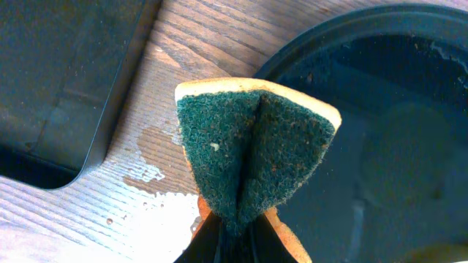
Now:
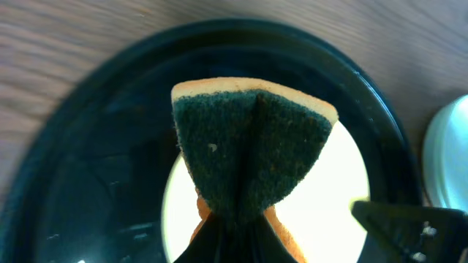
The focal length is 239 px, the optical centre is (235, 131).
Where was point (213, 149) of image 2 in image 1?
moved
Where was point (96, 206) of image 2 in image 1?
hidden
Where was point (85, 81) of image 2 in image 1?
[280, 51]
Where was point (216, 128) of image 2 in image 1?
moved
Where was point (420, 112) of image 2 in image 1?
out of view
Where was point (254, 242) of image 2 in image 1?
on the gripper
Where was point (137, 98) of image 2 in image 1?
[308, 70]
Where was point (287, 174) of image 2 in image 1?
on the gripper
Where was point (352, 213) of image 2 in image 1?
out of view
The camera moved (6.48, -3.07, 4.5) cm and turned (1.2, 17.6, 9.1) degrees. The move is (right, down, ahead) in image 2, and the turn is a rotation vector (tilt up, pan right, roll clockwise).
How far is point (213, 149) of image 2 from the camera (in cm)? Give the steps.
Match in image 1: it moved, so can't triangulate
Depth by eye ≈ 7.4 cm
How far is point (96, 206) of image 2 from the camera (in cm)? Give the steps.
Match in image 1: hidden, so can't triangulate
Depth by eye ≈ 16.9 cm
